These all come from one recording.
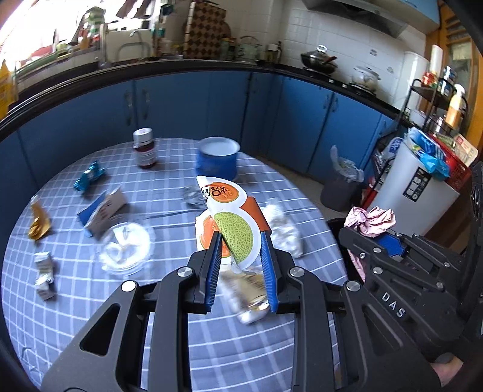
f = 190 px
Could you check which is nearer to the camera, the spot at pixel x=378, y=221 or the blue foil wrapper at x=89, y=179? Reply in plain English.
The spot at pixel x=378, y=221 is nearer.
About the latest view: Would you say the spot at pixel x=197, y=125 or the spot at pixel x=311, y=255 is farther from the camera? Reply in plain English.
the spot at pixel x=197, y=125
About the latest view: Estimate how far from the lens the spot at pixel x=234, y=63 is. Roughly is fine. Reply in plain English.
Roughly 77 cm.
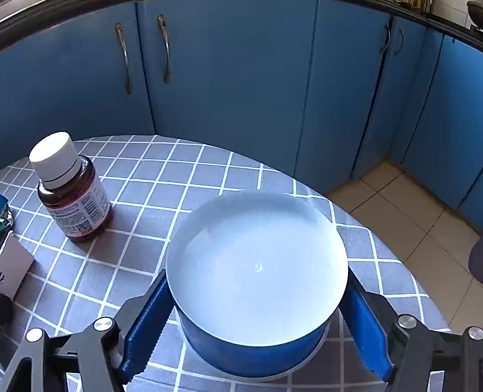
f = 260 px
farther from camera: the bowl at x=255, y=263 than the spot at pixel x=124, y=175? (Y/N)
N
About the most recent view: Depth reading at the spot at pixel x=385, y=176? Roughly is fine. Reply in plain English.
Approximately 114 cm.
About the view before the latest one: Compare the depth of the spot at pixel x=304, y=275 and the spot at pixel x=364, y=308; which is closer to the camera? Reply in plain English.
Pretty sure it's the spot at pixel x=364, y=308.
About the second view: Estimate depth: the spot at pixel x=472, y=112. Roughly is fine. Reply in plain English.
That's 71 cm.
